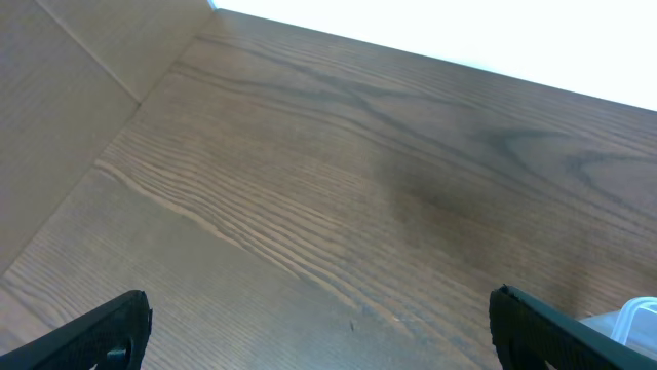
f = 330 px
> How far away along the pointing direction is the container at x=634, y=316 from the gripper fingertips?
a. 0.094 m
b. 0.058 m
a
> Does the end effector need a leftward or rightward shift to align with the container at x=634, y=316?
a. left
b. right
b
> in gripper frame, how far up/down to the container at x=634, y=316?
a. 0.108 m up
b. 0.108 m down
b
